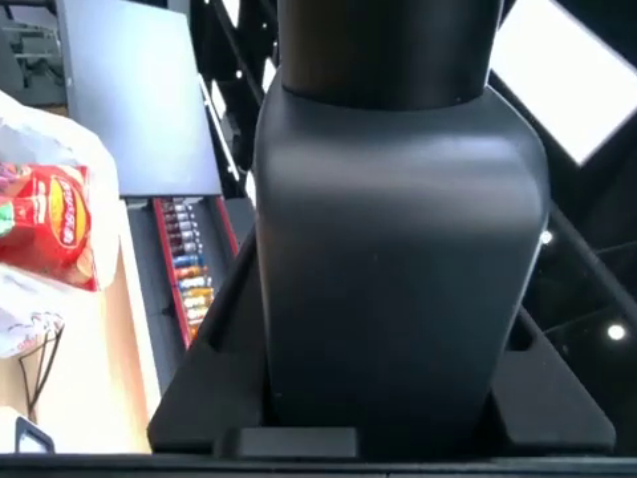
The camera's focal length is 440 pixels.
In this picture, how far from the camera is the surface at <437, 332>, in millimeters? ~63mm.
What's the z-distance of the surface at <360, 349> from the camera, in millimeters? ~65mm.
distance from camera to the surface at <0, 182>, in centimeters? ~43.2cm.
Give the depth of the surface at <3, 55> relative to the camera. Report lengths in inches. ~32.2in.
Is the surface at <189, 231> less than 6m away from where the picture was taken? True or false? True.
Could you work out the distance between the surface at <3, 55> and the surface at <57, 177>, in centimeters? ~52.2cm.
